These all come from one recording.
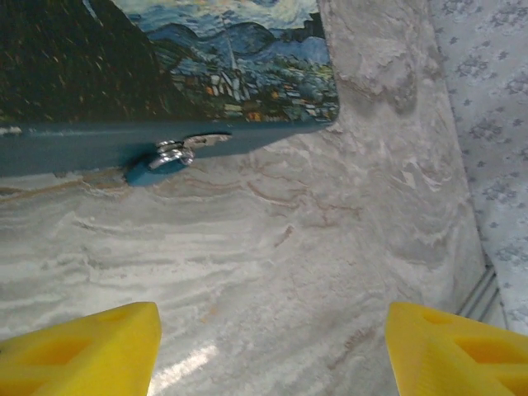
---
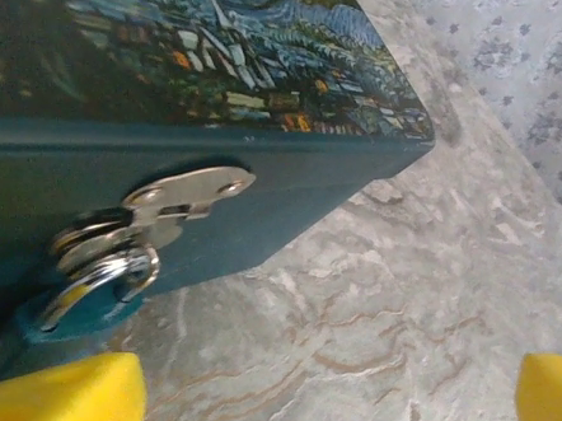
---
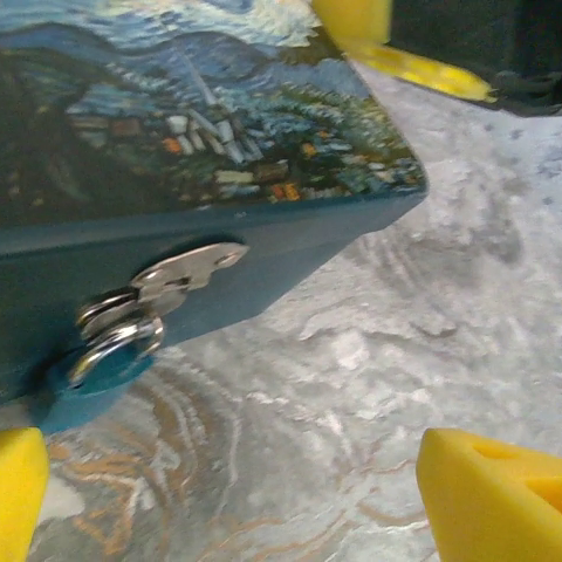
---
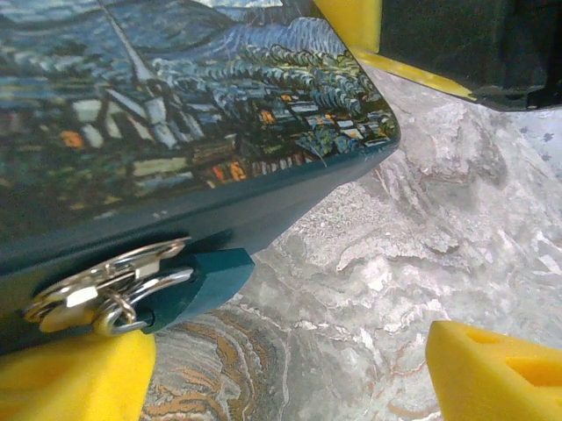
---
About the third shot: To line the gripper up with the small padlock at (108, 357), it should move 2.4 cm left and 1.9 cm up.
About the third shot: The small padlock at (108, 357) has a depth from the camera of 9.1 cm.
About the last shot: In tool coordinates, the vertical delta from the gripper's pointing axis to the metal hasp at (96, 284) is 3.7 cm up.
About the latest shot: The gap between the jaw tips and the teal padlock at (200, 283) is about 3.3 cm.
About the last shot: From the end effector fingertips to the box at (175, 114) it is 6.6 cm.
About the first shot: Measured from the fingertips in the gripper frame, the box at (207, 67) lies 2.5 cm left, 6.4 cm up and 6.3 cm forward.
